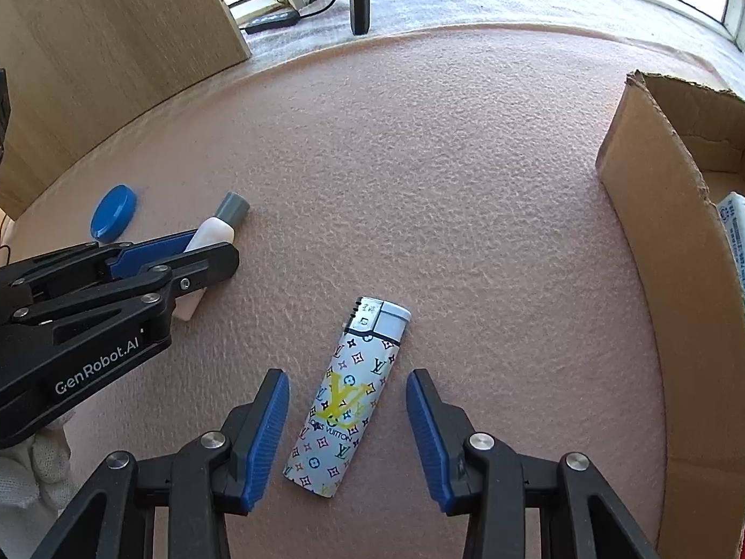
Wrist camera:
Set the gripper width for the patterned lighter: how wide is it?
Looks like 2.3 cm.
